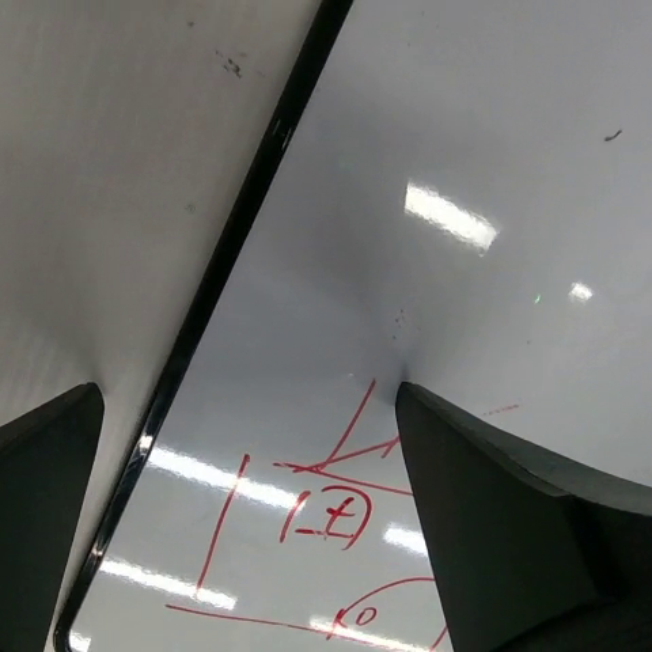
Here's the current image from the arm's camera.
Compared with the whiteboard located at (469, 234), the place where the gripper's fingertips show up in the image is lower.
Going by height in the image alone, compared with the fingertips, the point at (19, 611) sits lower.
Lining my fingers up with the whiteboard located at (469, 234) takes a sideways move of 0.054 m right.
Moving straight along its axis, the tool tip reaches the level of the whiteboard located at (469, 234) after 0.019 m.
